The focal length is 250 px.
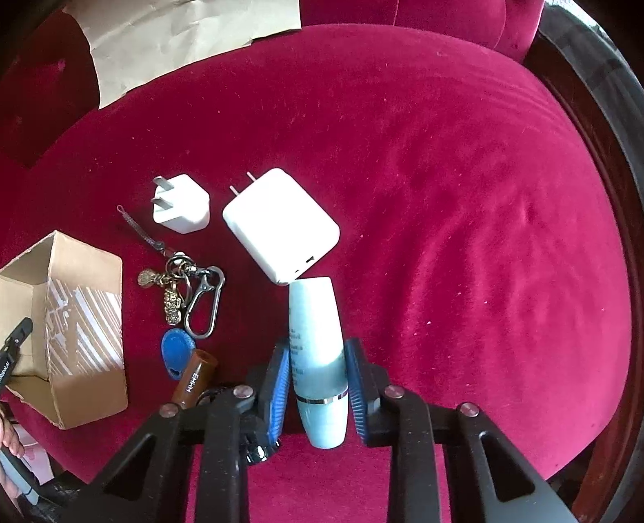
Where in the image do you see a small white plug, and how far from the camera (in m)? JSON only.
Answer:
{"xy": [183, 209], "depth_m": 0.123}

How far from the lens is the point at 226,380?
127 mm

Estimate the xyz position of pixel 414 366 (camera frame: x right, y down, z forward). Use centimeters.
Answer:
(5.3, 5.9, 12.7)

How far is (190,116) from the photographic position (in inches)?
6.80

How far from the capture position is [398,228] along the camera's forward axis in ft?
0.471

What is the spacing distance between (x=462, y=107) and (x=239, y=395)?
253 mm

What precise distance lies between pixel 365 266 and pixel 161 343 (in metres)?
0.137

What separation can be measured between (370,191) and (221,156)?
0.351 feet

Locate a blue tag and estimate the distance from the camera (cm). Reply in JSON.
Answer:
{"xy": [176, 351], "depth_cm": 12.9}

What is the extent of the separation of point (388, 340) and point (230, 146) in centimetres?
16.7

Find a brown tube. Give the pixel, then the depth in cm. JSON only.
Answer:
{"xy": [195, 380], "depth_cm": 11.5}

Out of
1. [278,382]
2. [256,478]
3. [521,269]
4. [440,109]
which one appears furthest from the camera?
[440,109]

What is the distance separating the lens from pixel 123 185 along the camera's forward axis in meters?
0.161

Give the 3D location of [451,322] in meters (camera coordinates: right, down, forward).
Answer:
(0.077, 0.035, 0.132)

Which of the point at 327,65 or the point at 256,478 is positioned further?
the point at 327,65

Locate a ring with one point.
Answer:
(188,290)

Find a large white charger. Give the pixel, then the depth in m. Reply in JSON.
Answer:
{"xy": [280, 224], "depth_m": 0.119}

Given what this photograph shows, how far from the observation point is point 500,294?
135 mm

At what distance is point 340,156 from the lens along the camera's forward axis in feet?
0.507

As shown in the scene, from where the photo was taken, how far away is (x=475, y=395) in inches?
4.77

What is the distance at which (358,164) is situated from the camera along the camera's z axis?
0.153m

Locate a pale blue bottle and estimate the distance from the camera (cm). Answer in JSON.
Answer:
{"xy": [318, 351], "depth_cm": 10.1}

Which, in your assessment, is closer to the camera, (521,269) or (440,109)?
(521,269)
